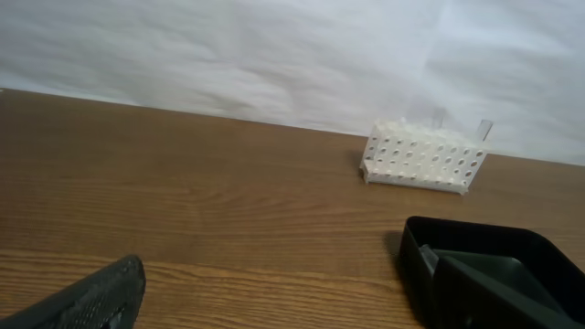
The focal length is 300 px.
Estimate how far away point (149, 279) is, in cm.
27.8
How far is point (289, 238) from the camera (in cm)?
35.2
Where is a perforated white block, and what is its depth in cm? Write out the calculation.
Position in the image: (419, 156)
Opposite edges: (365, 150), (481, 163)
Size in pixels = sqrt((481 - 365)^2 + (163 - 150)^2) = 117 px
Actual size: about 18.5 cm
Distance = focal length * actual size / size in pixels = 300 * 18.5 / 117 = 47.4 cm
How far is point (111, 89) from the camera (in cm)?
59.1
